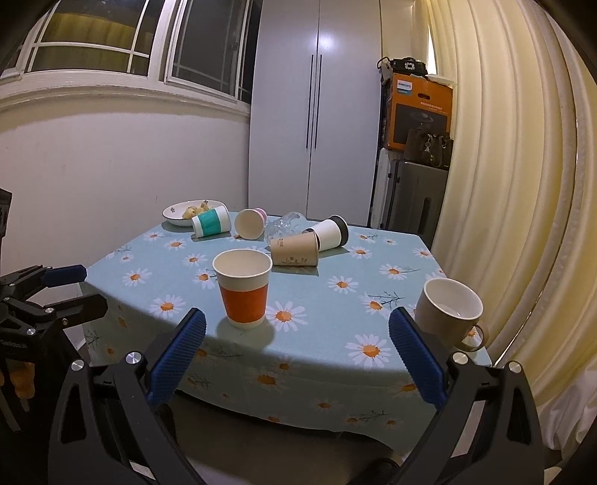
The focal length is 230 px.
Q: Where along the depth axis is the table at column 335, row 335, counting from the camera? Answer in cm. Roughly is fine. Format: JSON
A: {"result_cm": 29}
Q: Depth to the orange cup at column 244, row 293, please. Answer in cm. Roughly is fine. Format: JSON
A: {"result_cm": 26}
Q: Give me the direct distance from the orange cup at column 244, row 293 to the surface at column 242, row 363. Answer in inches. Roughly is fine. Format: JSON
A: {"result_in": 4}
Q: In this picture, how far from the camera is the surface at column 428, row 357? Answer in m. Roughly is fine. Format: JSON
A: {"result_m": 0.07}
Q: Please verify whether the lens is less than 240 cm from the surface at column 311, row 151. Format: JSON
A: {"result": true}
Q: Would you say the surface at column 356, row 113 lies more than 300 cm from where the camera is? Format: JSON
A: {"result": false}
